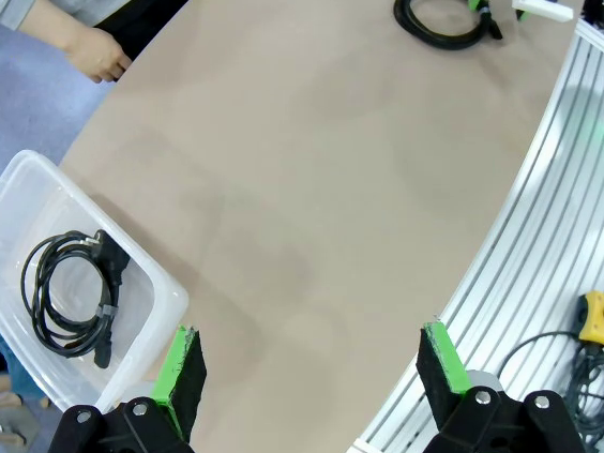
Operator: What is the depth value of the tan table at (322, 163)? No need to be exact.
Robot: 49 centimetres
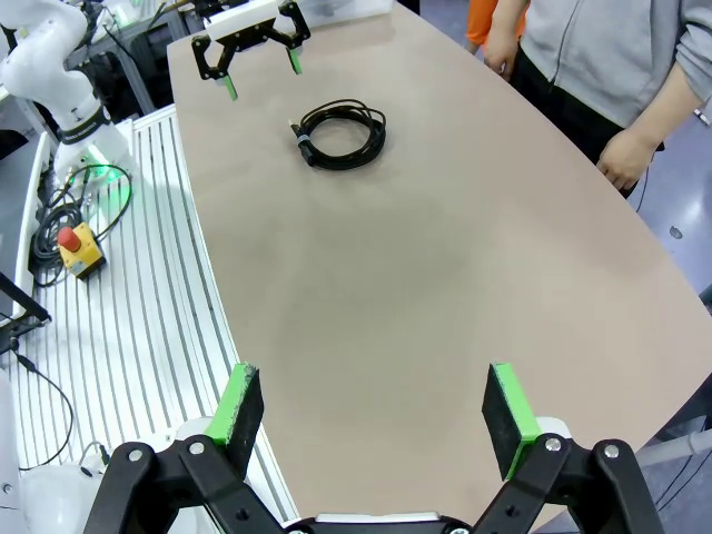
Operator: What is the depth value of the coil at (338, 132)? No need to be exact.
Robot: 61 centimetres
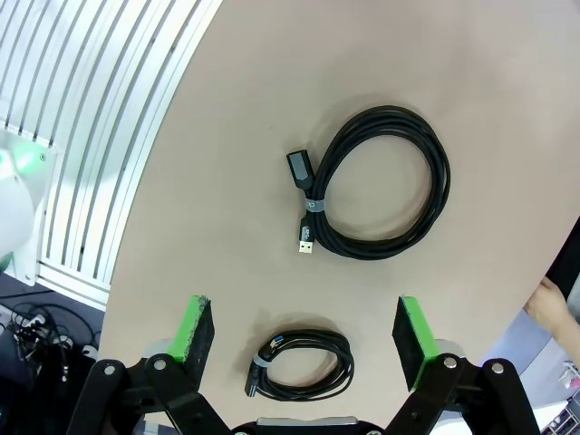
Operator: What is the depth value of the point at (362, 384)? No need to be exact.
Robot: 44 centimetres
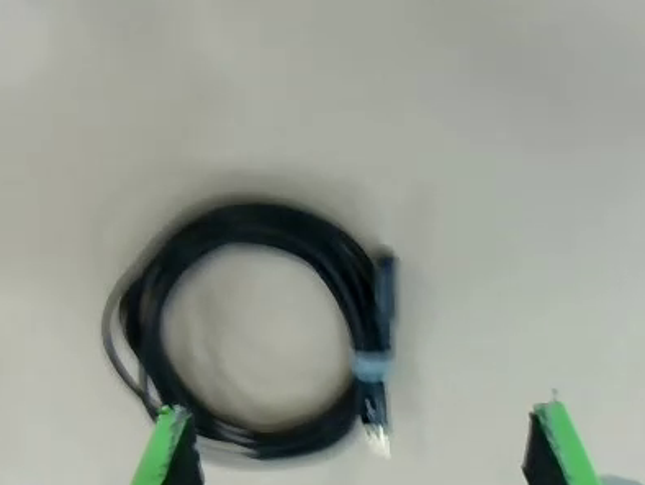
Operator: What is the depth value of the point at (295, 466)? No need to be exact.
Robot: 31 centimetres
